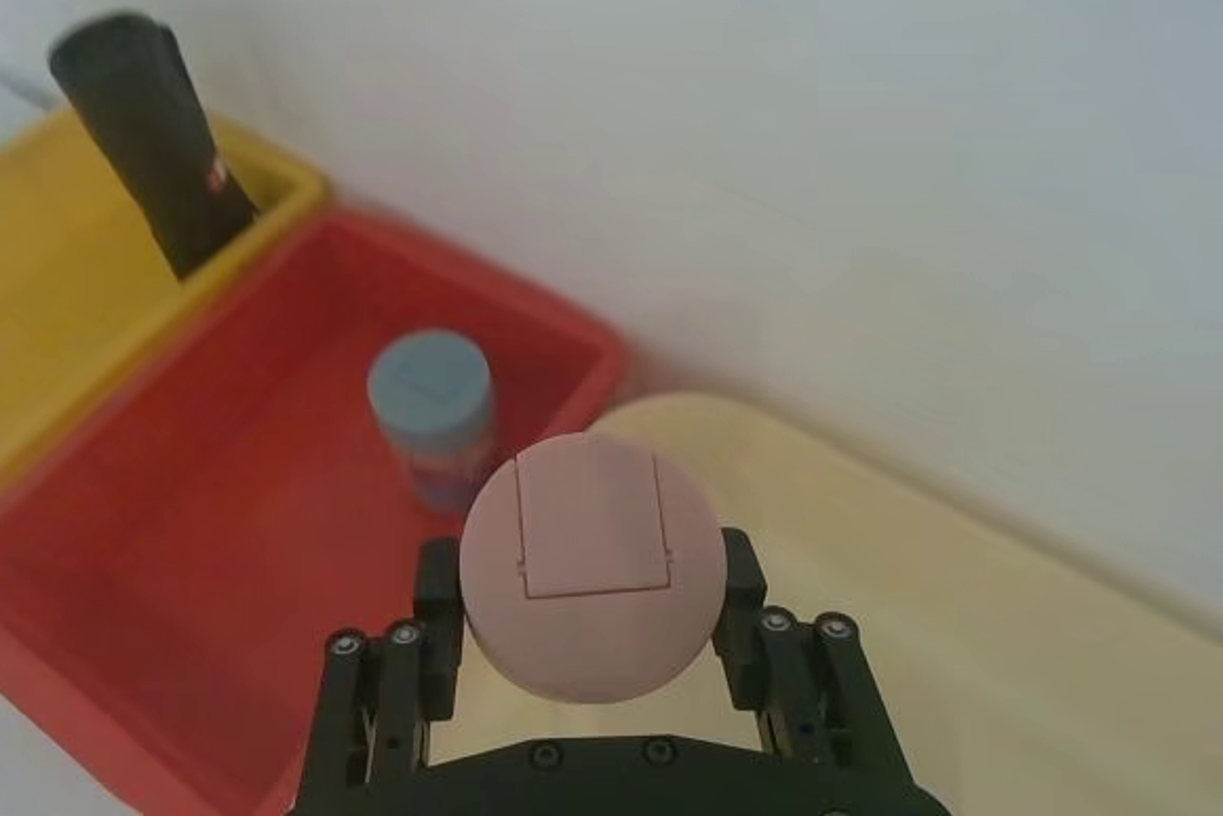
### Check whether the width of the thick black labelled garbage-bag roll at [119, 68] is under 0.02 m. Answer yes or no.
No.

